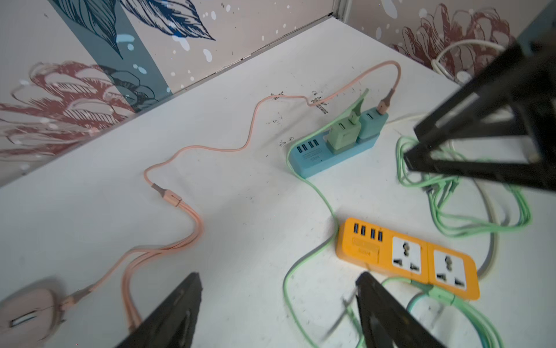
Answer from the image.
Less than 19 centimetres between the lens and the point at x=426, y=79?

no

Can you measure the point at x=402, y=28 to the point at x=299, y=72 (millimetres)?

335 millimetres

